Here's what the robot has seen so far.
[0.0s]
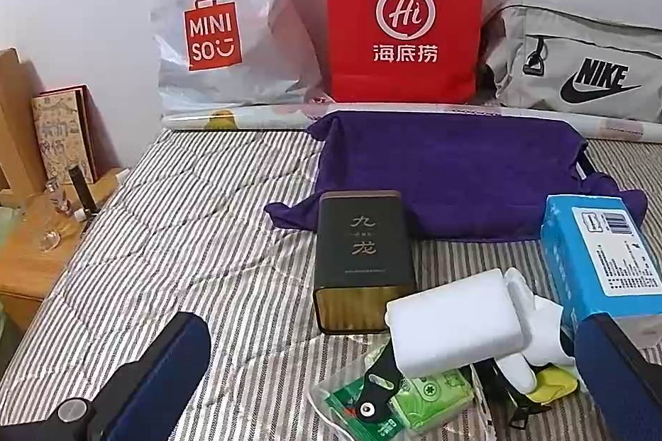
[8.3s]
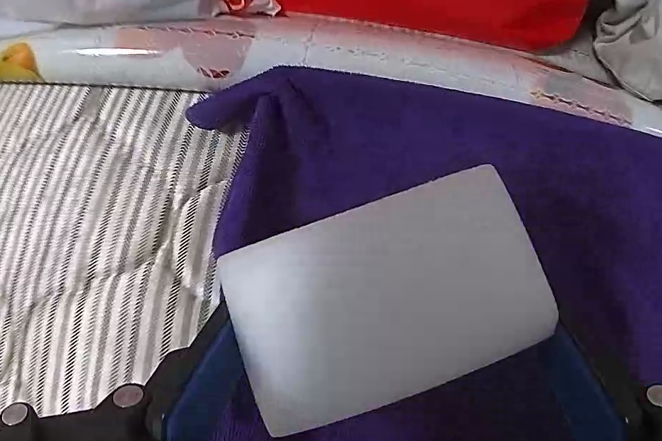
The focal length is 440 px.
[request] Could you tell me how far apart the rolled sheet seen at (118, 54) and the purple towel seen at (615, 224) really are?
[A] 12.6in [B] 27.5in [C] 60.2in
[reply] [A]
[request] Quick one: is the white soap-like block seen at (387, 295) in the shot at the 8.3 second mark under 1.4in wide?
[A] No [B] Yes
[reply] [A]
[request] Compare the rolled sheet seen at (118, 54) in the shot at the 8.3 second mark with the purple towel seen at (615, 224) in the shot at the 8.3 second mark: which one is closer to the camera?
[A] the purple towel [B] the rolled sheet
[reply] [B]
